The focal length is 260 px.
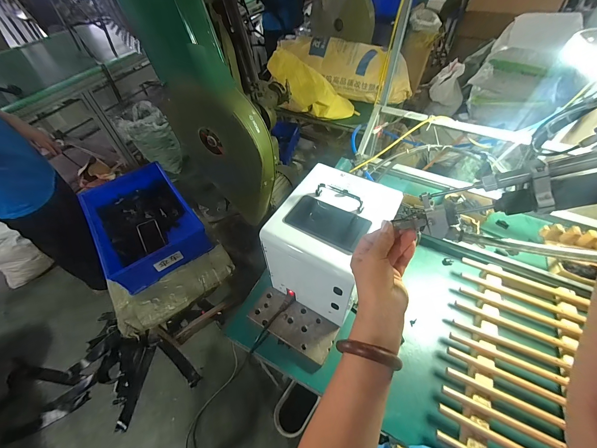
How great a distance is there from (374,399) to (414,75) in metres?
2.666

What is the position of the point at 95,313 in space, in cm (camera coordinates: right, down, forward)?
(-124.1, 54.6, 159.6)

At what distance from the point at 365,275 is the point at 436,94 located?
8.787ft

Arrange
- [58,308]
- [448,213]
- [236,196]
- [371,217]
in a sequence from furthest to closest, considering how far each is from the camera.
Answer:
[58,308]
[236,196]
[371,217]
[448,213]

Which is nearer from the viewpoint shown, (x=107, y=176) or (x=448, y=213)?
(x=448, y=213)

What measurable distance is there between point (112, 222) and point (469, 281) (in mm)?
1370

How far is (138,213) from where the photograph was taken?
121.7 cm

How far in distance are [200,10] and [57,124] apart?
1.925m

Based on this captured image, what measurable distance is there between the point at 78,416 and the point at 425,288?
177.7 cm

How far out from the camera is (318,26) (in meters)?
1.858

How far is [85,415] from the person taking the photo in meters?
1.326

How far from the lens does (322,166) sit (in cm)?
65.7

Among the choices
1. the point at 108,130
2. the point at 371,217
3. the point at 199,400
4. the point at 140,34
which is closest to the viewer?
the point at 371,217

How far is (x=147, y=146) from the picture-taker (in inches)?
89.04

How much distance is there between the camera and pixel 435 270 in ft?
2.547

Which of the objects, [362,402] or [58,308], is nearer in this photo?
[362,402]

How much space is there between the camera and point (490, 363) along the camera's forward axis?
1.897 ft

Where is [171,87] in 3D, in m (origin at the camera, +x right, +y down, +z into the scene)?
(-0.397, -0.425, 0.814)

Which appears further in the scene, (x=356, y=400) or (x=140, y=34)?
(x=140, y=34)

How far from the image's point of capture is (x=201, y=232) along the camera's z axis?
1052mm

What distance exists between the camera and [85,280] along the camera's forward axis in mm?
1483

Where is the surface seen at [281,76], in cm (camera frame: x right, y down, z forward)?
(-8.3, -73.1, 130.0)

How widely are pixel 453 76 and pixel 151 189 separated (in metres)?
2.588
